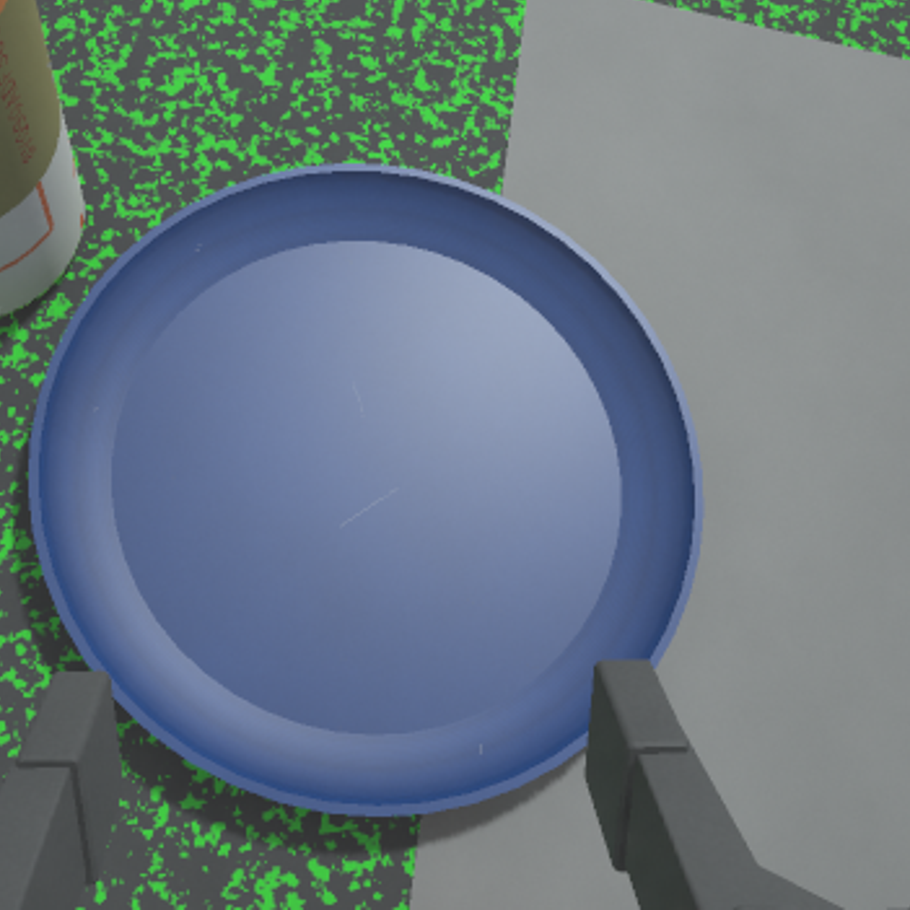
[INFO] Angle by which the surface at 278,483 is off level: 0 deg
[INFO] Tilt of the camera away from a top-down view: 21 deg
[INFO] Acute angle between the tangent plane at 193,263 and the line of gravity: 63 deg
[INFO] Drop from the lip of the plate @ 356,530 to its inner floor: 1.0 centimeters
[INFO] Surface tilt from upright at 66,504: 58 deg
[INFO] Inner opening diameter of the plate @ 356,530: 16.8 centimeters
